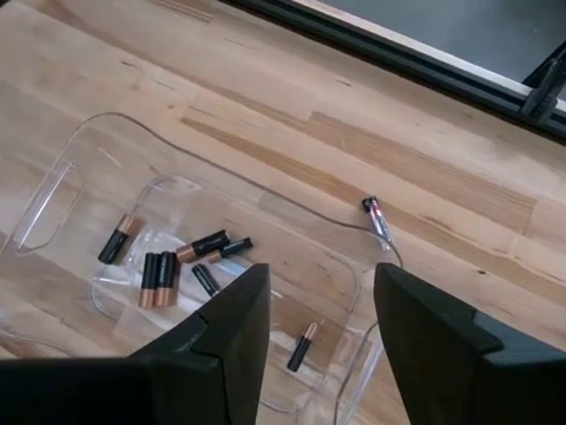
<question>left/right distance from the fingertips to the copper-topped battery located at [215, 241]</question>
<answer>8.1cm to the left</answer>
<question>Estimate how much forward motion is left before the fingertips come level with the copper-topped battery located at [215, 241].</question>
<answer>Approximately 22.3cm</answer>
